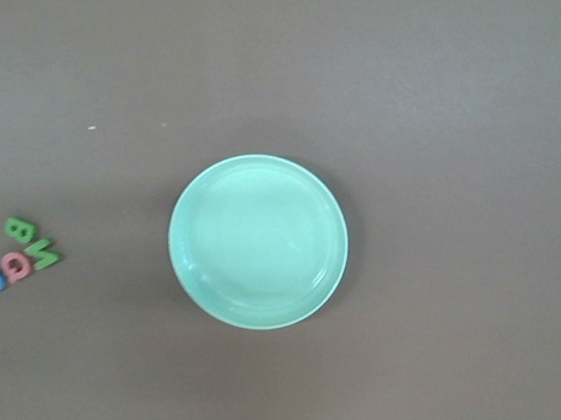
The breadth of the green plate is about 20 cm.
